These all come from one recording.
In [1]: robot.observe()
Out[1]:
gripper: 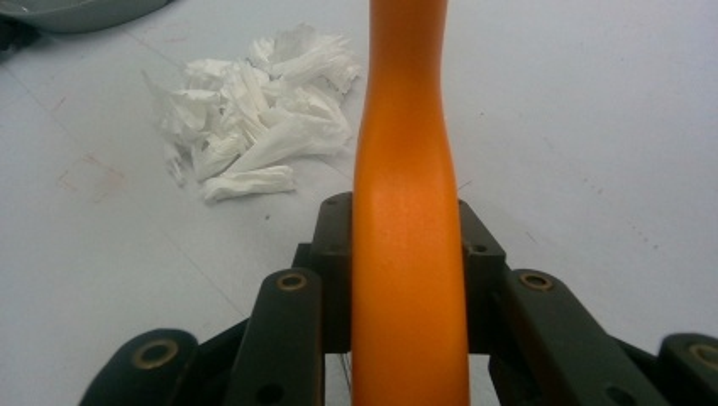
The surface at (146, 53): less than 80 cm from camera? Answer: Yes
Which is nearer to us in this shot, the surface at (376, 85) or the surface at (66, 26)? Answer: The surface at (376, 85)
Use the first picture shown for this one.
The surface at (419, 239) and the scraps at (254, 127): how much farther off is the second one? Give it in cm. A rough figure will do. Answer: 14 cm
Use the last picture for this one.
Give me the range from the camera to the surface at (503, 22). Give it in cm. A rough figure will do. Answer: 27 cm
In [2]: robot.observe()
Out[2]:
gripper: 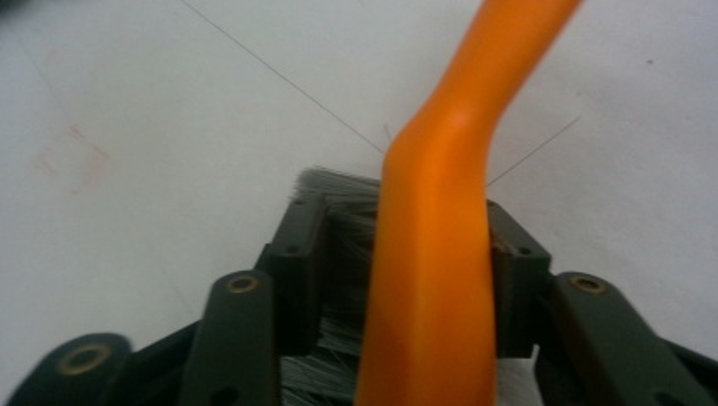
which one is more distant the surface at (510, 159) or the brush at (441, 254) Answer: The surface at (510, 159)
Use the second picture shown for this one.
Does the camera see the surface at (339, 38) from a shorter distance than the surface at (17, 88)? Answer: Yes
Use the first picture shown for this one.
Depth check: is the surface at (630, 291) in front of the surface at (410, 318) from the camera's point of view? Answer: No
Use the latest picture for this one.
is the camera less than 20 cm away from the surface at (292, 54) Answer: Yes
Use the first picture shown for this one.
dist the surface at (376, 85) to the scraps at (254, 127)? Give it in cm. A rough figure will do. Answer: 14 cm
